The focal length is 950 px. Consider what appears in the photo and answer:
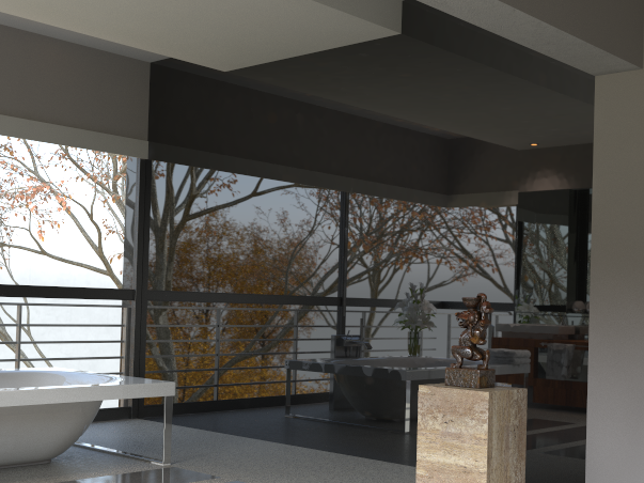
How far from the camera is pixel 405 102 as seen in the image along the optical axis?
6.20 meters

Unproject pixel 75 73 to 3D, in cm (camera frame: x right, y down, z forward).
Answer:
(-195, -132, 747)

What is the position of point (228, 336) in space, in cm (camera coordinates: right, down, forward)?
(-72, 72, 717)

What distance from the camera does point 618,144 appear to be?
5211 millimetres

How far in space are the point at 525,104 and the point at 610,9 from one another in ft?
2.83

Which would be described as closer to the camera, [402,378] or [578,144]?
[578,144]

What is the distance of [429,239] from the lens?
5989 millimetres

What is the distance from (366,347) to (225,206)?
5.72 ft

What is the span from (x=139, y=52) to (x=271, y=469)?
3758mm

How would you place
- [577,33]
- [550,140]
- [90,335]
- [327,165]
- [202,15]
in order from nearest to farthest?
[577,33]
[550,140]
[202,15]
[327,165]
[90,335]

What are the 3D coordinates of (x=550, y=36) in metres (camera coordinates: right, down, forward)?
(1.09, -0.97, 4.59)

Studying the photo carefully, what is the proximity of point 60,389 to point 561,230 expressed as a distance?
2.93 metres

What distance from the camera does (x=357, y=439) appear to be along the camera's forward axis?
6.26m

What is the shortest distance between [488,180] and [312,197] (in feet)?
4.68

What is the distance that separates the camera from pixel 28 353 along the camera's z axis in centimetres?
875

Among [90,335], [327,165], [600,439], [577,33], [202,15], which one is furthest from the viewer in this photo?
[90,335]

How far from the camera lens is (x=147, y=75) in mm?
8005

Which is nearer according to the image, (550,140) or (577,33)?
(577,33)

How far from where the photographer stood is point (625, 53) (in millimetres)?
4993

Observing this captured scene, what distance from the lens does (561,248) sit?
5.39 metres

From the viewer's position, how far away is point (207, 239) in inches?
291

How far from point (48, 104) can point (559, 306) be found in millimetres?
4184

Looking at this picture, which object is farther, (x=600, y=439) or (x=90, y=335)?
(x=90, y=335)
